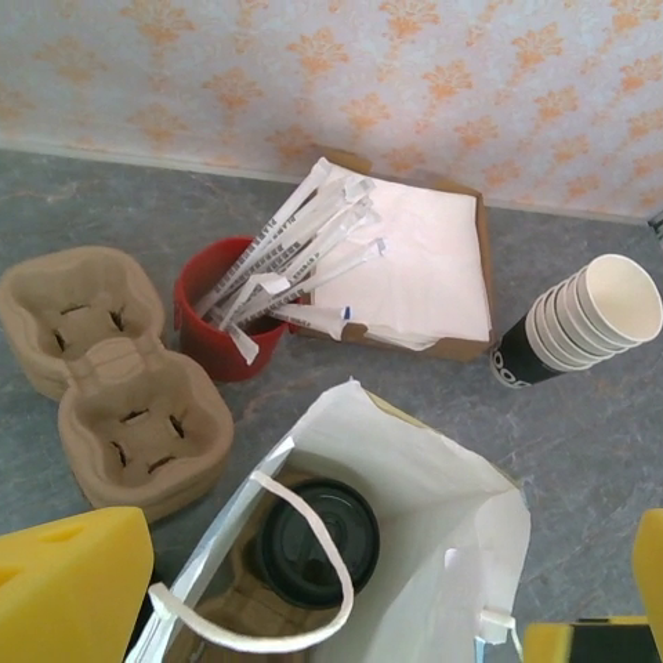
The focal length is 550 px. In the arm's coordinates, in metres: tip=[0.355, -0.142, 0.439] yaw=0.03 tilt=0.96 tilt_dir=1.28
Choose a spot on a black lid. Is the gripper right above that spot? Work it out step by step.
Black lid: pixel (297, 569)
Spot straight below the gripper: (188, 576)
Offset right in the picture ≈ 0.060 m
Offset up in the picture ≈ 0.003 m
Picture right, in the arm's axes = (cos(yaw), sin(yaw)) = (cos(0.03), sin(0.03)) = (1.000, 0.030)
Picture up, in the arm's axes = (-sin(yaw), cos(yaw)) = (-0.030, 1.000)
Move = offset right * picture right + offset up * picture up = 0.060 * (1.000, 0.030) + 0.003 * (-0.030, 1.000) = (0.060, 0.005) m
Goal = tip + move = (0.355, -0.142) + (0.060, 0.005) = (0.415, -0.137) m
Distance to move = sqrt(0.060^2 + 0.005^2) = 0.060 m
Lined up (within 0.02 m)? 0.060 >= 0.02, so no
